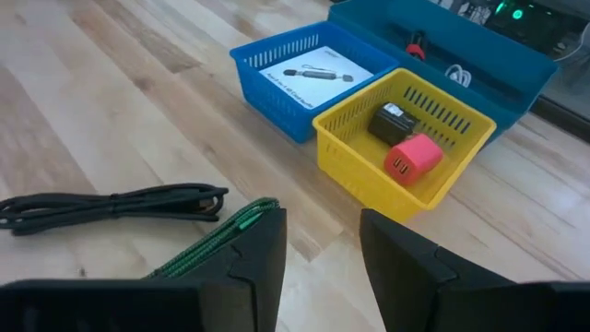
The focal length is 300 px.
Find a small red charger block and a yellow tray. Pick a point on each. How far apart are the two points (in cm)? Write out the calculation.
Small red charger block: pixel (415, 156), depth: about 27.6 cm
Yellow tray: pixel (459, 128), depth: about 30.7 cm
Offset across the image: about 6.6 cm
Depth offset = 30.7 - 27.6 = 3.1 cm
Total distance = sqrt(offset across the image^2 + depth offset^2) = sqrt(6.6^2 + 3.1^2) = 7.3 cm
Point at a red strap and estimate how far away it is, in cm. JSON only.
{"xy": [417, 47], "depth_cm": 43.4}
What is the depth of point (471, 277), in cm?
5.9
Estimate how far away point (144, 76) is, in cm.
34.0
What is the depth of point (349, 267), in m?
0.234
